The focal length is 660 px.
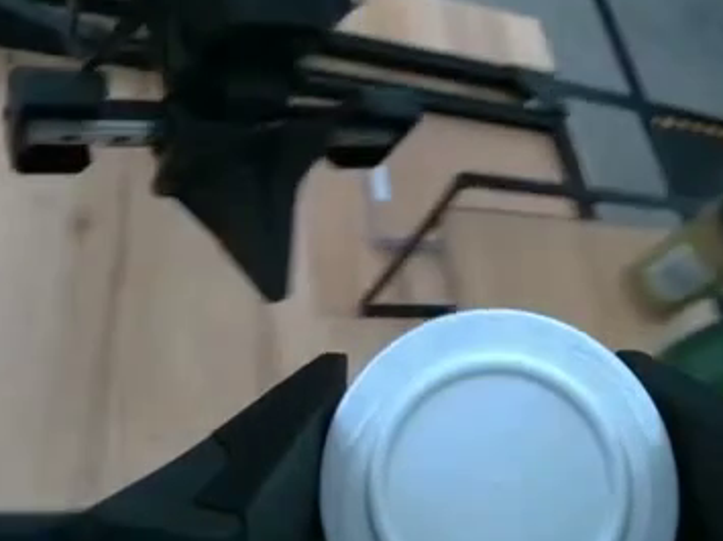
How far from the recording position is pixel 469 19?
741 mm

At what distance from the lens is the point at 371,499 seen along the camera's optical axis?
0.08 meters

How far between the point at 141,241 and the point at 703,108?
2205 millimetres

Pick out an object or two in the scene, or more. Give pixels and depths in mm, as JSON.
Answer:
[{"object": "white-lidded jar", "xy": [495, 468], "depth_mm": 78}, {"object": "round white lid", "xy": [495, 397], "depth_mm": 80}]

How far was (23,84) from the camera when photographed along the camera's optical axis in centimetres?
25.2

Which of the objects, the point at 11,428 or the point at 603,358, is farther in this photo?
the point at 11,428

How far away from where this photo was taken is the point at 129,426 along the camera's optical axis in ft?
1.39

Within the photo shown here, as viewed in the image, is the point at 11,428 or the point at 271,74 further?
the point at 11,428

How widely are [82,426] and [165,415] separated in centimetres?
4.8

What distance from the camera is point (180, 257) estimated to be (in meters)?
0.49

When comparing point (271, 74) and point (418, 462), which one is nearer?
point (418, 462)

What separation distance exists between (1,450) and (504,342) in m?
0.40

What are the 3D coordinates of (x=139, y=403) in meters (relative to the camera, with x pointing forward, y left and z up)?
(0.432, 0.140, -0.085)

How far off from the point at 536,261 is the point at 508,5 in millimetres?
1899

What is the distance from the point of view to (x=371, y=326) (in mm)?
513

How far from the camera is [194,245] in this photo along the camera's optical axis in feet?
1.63

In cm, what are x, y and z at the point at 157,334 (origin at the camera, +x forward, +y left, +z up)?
(45.6, 13.5, -4.3)

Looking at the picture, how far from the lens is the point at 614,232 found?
17.08 inches
